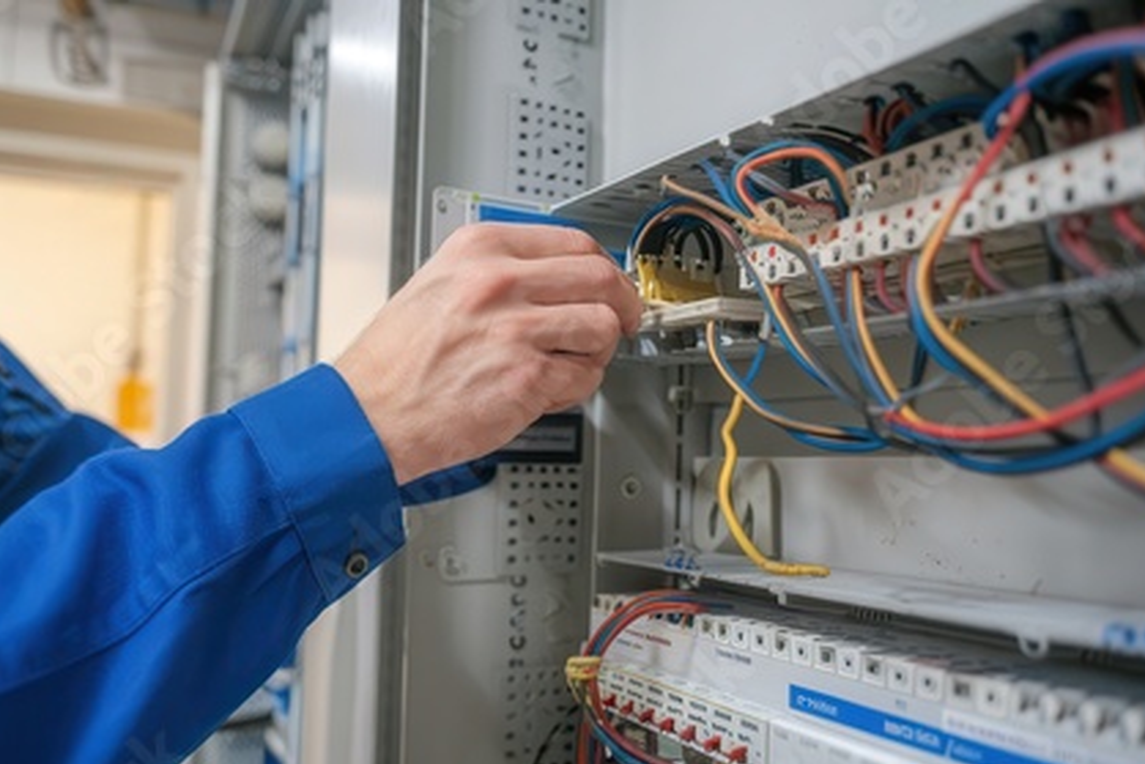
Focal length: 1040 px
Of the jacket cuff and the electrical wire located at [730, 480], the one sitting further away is the electrical wire.
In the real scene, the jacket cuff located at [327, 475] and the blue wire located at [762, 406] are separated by 7.7 inches, point to point.
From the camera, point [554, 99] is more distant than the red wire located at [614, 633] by 4.7 inches.
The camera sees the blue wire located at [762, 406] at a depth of 18.5 inches.
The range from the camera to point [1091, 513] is 16.9 inches.
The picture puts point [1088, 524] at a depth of 17.0 inches.
